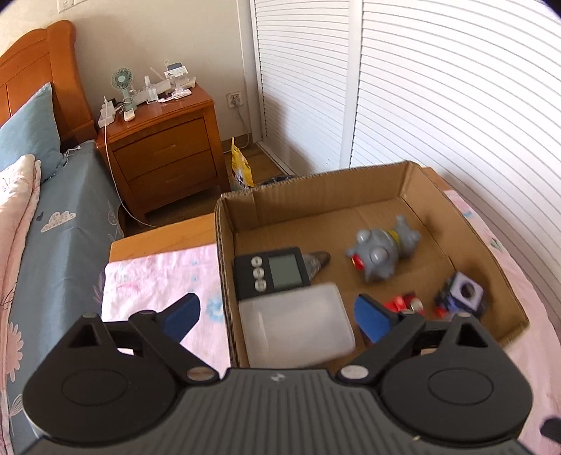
dist the point at (213,178) to the point at (274,70) (millimeters)?
Answer:
580 mm
Tell me how much more distant the point at (134,79) is than the point at (278,355). (in millimeters)
Answer:
750 mm
Under 520 mm from the camera, the point at (116,230)?
Answer:
nope
Work out which of the point at (274,70) and the point at (477,133) is closer to the camera.
Answer:
the point at (477,133)
Q: distance between the point at (477,133) and the point at (278,355) (millimeters)?
Answer:
502 mm
Distance of the point at (258,226) relative to the point at (134,79) (millimeters)?
Answer:
1146 mm
